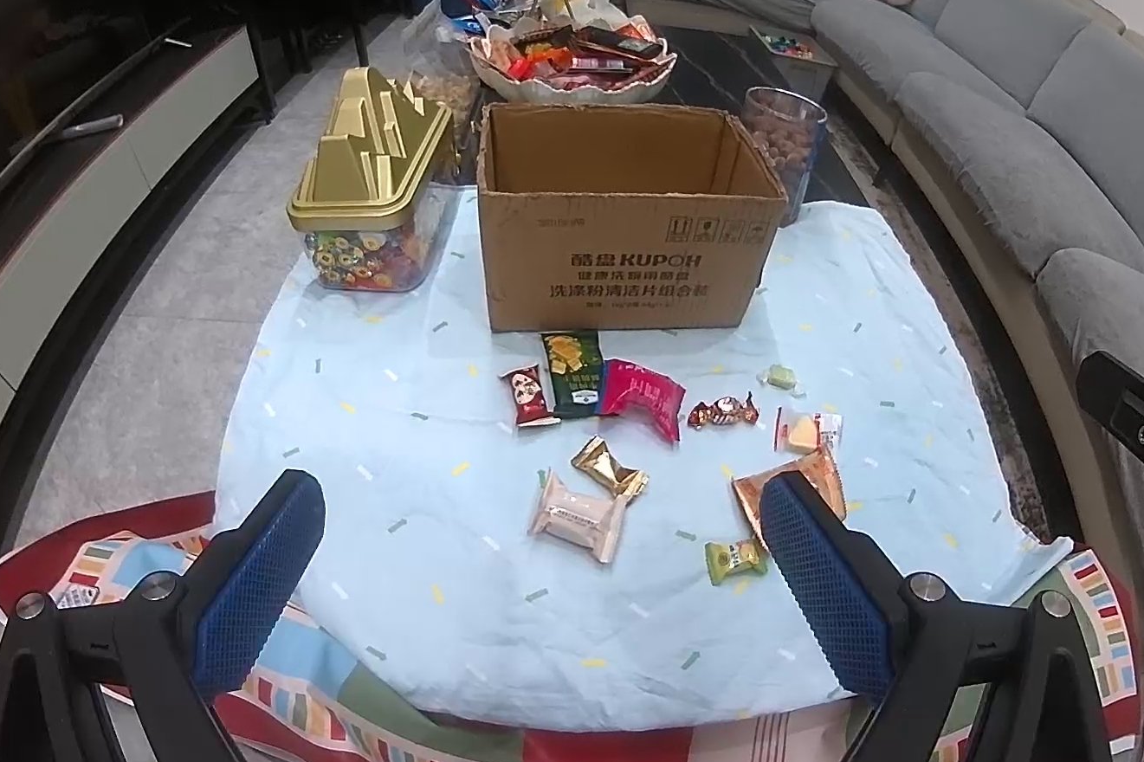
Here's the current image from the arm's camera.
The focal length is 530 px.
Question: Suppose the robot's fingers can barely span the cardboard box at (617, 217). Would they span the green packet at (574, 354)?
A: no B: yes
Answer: B

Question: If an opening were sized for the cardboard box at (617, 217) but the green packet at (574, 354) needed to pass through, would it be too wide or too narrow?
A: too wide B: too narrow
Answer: A

